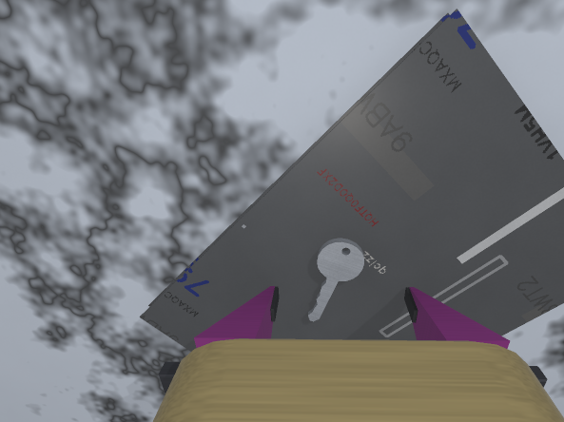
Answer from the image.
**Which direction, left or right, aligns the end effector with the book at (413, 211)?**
right

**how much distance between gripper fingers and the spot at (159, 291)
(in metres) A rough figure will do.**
roughly 0.11 metres

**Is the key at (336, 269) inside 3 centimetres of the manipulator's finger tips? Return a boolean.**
true

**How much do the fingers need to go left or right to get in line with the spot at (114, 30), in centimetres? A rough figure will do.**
left by 9 centimetres

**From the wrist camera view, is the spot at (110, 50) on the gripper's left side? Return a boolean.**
true

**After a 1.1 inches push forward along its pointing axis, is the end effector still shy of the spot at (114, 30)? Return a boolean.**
false

